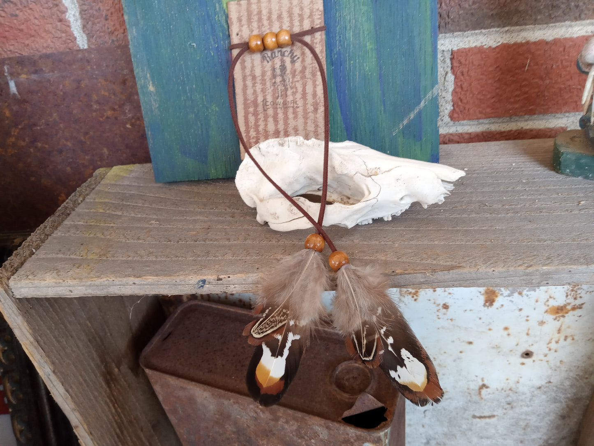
**Can I get the width of the brown leather cord in cm? A rough figure will do.**
Maybe 6 centimetres.

**is the feather ponytail tie at 348,309 thinner than 20 centimetres across**
yep

**The bleached white skull at 347,182 — real length in cm? A rough figure will do.**
Best guess, 14 centimetres.

**Measure the width of the brown and white feather at 284,323 from the image. Report lengths in cm. A rough figure will do.**
About 3 centimetres, judging by the image.

**Which of the bleached white skull at 347,182 and the feather ponytail tie at 348,309 is at the greater distance from the camera?**
The bleached white skull, it's more distant.

